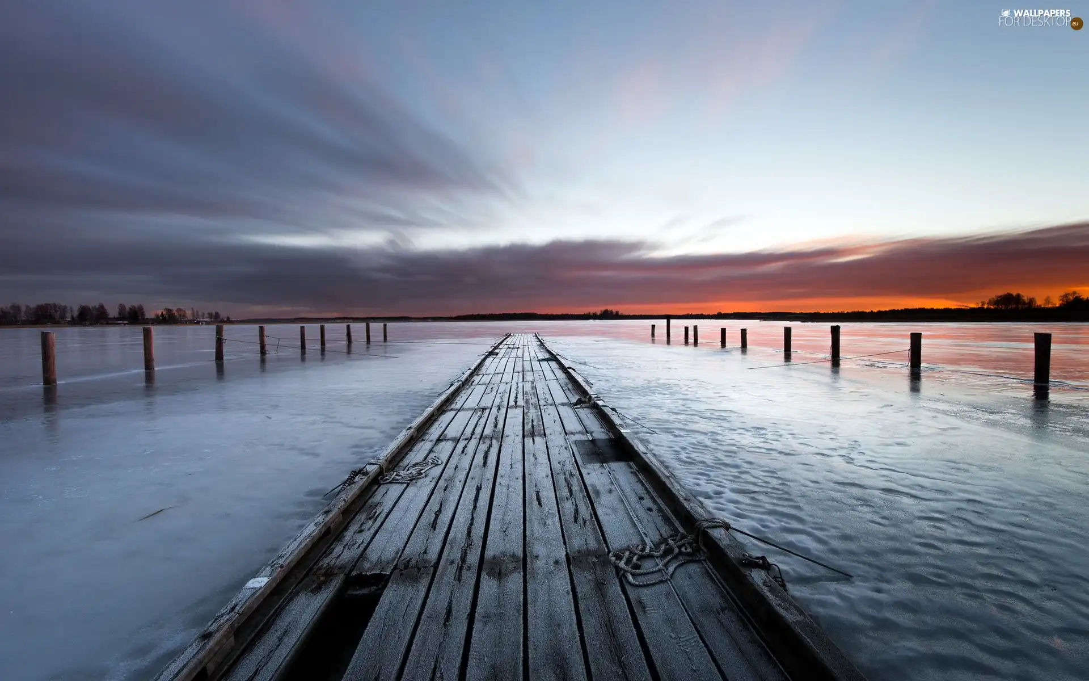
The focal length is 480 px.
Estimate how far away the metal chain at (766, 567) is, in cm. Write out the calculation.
Edge pixels: (742, 554), (785, 582)
Physical size ≈ 28.4 cm
Size in pixels = √((785 - 742)² + (582 - 554)²) = 51 px
Depth = focal length × physical size / size in pixels = 480 × 28.4 / 51 = 267.3 cm
